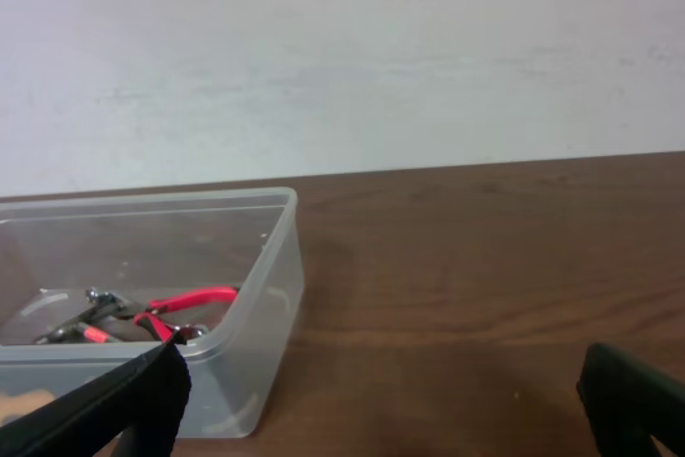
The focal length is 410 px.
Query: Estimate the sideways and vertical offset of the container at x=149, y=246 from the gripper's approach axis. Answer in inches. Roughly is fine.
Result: left: 9, then down: 4
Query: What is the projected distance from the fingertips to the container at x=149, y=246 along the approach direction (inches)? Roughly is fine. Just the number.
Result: 11
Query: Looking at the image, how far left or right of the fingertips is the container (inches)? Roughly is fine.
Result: left: 9
